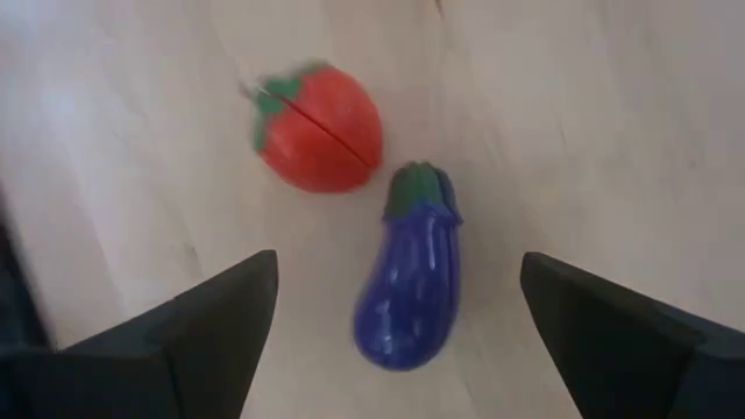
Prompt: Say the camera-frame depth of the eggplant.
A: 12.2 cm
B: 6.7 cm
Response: A

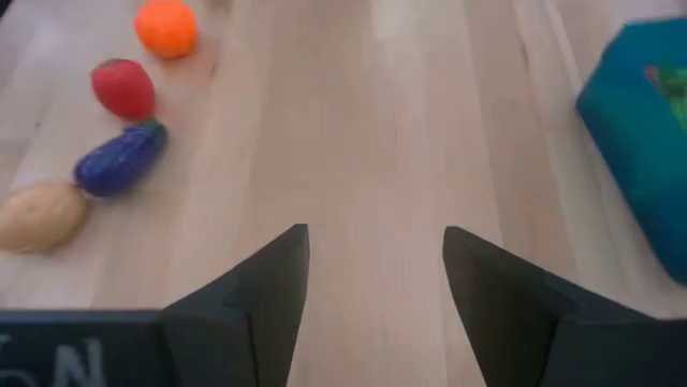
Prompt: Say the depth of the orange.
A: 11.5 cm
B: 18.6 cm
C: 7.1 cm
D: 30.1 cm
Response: D

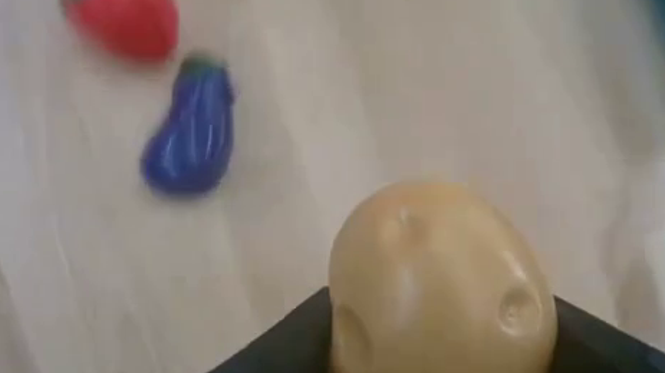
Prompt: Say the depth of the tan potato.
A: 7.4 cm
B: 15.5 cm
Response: A

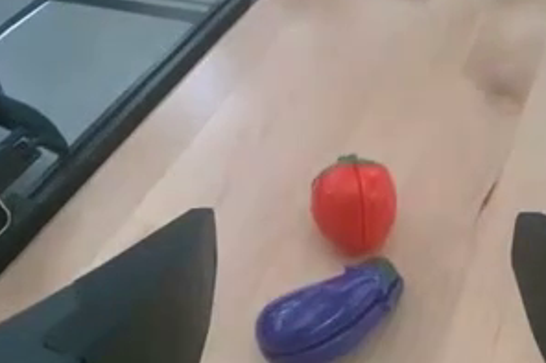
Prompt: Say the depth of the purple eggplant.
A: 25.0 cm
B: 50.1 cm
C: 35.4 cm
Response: A

